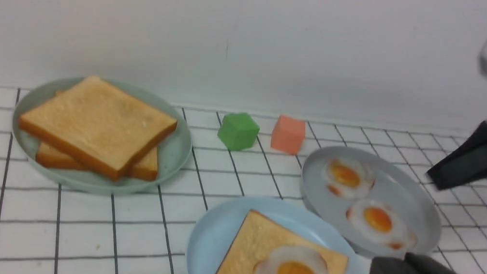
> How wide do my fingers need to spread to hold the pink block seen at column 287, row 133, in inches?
1.7
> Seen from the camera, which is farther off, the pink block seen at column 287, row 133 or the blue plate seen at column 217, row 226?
pink block
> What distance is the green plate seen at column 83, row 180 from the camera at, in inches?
17.4
